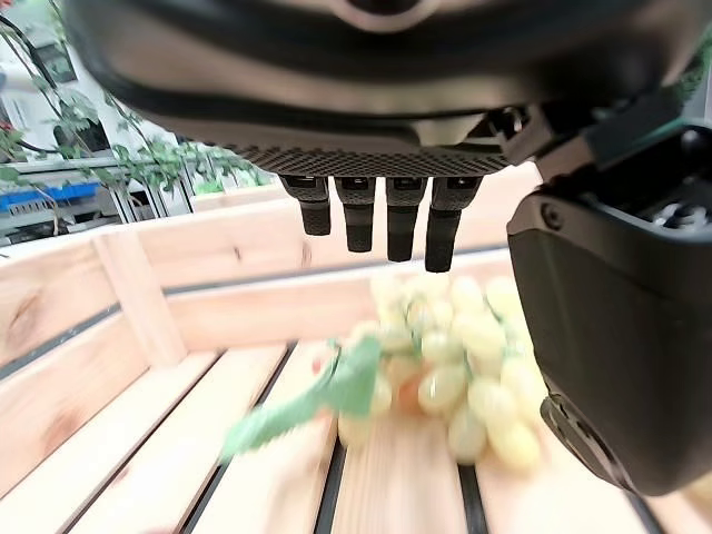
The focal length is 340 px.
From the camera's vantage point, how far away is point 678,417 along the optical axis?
0.060m

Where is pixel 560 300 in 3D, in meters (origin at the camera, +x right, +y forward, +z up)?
(0.039, 0.071, -0.005)

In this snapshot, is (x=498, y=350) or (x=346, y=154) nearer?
(x=346, y=154)

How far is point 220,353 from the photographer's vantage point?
31.4cm

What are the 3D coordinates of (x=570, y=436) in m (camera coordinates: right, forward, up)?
(0.050, 0.086, -0.041)

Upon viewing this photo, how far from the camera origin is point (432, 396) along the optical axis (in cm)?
19.2

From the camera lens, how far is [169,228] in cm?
30.9

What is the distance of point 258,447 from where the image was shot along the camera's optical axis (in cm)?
17.3

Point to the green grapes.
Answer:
[455, 362]

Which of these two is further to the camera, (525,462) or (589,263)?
(525,462)

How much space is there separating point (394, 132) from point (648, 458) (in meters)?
0.081

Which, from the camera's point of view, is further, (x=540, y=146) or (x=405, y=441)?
(x=405, y=441)

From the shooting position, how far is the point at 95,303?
10.71 inches

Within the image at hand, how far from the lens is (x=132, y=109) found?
54 mm

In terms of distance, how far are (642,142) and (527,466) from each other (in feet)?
0.501

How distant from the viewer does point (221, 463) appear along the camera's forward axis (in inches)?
7.35

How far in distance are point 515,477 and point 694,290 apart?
0.137m

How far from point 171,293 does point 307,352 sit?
14.4 centimetres
